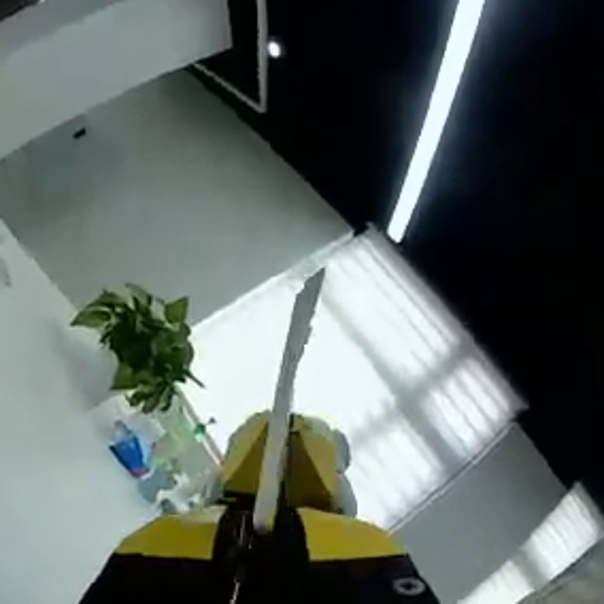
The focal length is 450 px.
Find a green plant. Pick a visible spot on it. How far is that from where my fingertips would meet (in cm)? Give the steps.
Where the fingertips would meet: at (247, 478), depth ≈ 12.4 cm
Green plant: at (143, 328), depth ≈ 114.0 cm
Forward = object depth − fingertip depth = 114.0 − 12.4 = 101.6 cm
Right of the fingertips ≈ -28.9 cm
Down from the fingertips ≈ 1.0 cm
Total distance = √(forward² + right² + down²) = √(101.6² + (-28.9)² + 1.0²) = 105.6 cm
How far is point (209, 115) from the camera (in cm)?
356.2
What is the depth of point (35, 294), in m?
1.209
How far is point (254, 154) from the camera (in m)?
3.395
